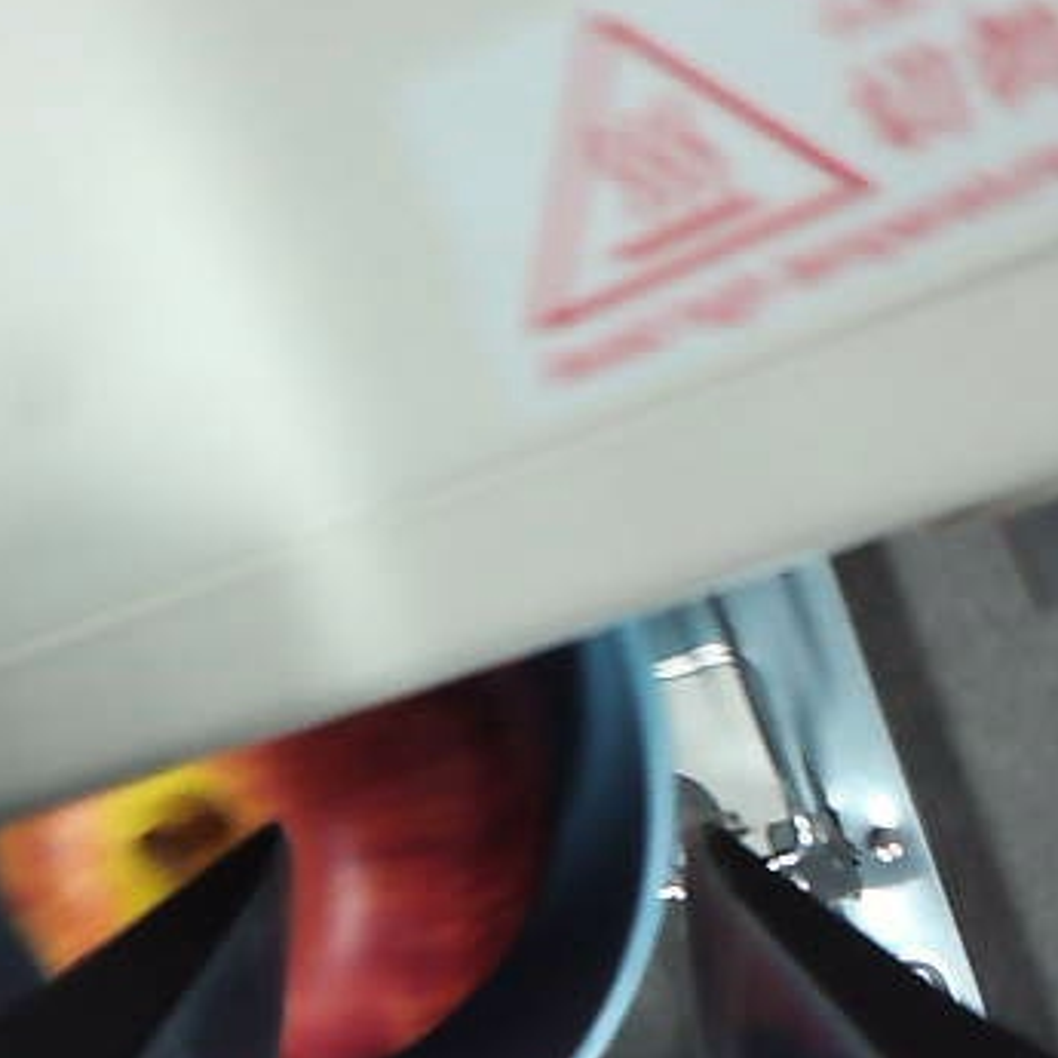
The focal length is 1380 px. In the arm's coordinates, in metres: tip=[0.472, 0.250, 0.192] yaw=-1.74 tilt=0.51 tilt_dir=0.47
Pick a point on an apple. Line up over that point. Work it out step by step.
Apple: at (384, 875)
Spot straight below the gripper: (600, 813)
Offset right in the picture ≈ -0.021 m
Offset up in the picture ≈ -0.007 m
Picture right, in the arm's axes = (cos(yaw), sin(yaw)) = (cos(-1.74), sin(-1.74)) = (-0.168, -0.986)
Picture up, in the arm's axes = (-sin(yaw), cos(yaw)) = (0.986, -0.168)
Move = offset right * picture right + offset up * picture up = -0.021 * (-0.168, -0.986) + (-0.007) * (0.986, -0.168) = (-0.003, 0.022) m
Target = tip + move = (0.472, 0.250) + (-0.003, 0.022) = (0.469, 0.272) m
Distance to move = sqrt((-0.003)^2 + 0.022^2) = 0.022 m
Lined up to begin with (within 0.02 m)? 0.022 >= 0.02, so no
